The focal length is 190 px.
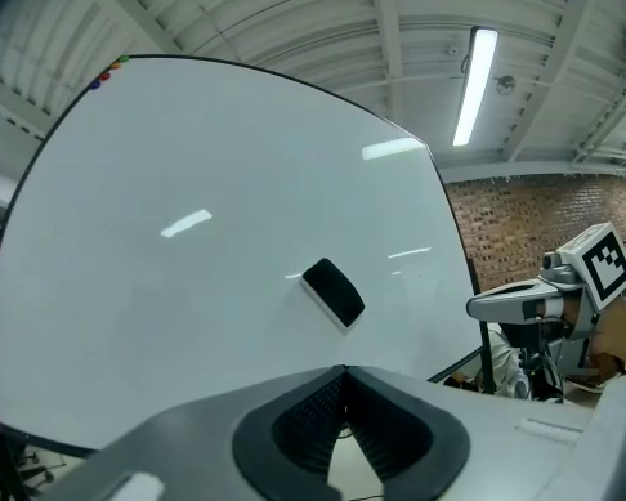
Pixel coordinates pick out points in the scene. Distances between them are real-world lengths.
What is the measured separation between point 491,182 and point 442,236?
2.880 metres

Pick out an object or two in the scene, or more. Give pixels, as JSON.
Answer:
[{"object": "strip lamp", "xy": [474, 70]}]

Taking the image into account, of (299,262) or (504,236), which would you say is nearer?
(299,262)

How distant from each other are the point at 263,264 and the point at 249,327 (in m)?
0.097

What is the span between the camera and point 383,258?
1.334 ft

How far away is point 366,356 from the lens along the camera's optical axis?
1.001 ft

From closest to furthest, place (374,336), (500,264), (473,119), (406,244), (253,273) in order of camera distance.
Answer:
1. (253,273)
2. (374,336)
3. (406,244)
4. (473,119)
5. (500,264)

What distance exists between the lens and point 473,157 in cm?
237.2

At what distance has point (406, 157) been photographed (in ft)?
2.105

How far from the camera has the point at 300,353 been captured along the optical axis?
27.1 cm

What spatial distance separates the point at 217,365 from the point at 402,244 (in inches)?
17.81

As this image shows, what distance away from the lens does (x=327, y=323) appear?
30.4cm

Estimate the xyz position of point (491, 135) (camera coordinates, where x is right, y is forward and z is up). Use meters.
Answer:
(2.544, 1.994, 1.842)

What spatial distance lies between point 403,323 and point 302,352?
22.9cm

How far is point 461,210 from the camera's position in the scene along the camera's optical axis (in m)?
2.192

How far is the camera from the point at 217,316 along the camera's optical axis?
0.252m

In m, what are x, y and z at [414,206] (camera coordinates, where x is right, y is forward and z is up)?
(0.301, 0.537, 0.140)

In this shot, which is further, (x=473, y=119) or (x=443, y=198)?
(x=473, y=119)
